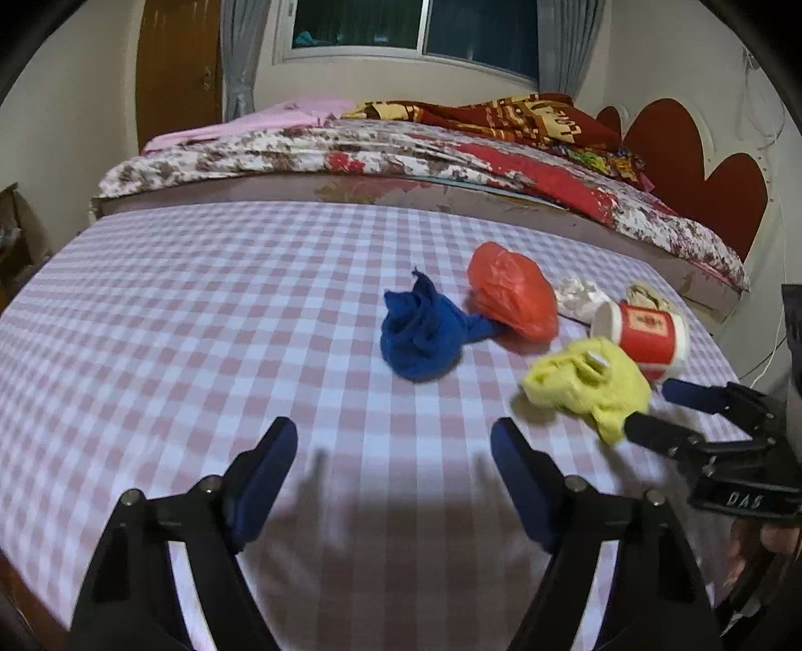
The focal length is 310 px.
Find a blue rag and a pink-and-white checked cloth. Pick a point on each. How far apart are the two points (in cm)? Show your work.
Blue rag: at (424, 331), depth ≈ 16.4 cm
Pink-and-white checked cloth: at (157, 346), depth ≈ 18.3 cm
Gap in the image plane ≈ 19.6 cm
Depth gap = 18.3 - 16.4 = 1.9 cm
Distance = √(gap in the image plane² + depth gap²) = √(19.6² + 1.9²) = 19.7 cm
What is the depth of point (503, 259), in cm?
20.9
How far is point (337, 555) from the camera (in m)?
0.11
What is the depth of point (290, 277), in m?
0.26
